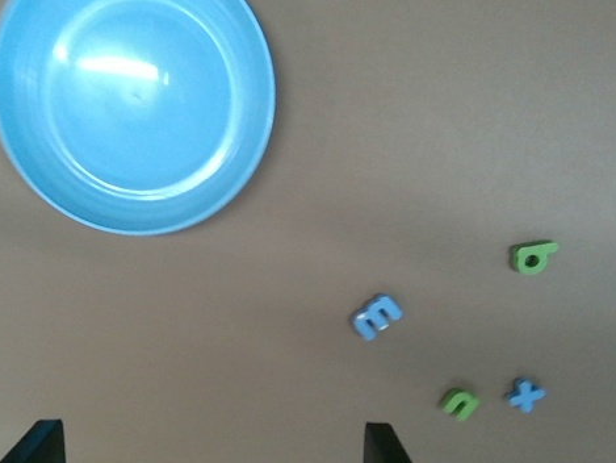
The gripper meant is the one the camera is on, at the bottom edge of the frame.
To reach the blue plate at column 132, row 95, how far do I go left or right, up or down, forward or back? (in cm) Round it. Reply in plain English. 7 centimetres to the left, 16 centimetres up and 22 centimetres forward in the hand's frame.
